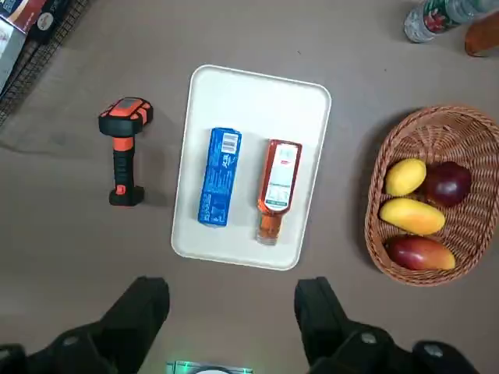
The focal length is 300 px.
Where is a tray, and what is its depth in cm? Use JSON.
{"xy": [263, 107], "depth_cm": 57.0}
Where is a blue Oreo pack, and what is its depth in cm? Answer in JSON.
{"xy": [224, 148], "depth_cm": 52.8}
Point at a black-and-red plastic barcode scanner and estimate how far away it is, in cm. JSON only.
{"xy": [123, 120], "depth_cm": 46.2}
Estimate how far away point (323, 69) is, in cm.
56.0
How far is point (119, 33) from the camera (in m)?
0.538
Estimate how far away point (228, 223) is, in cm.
61.3
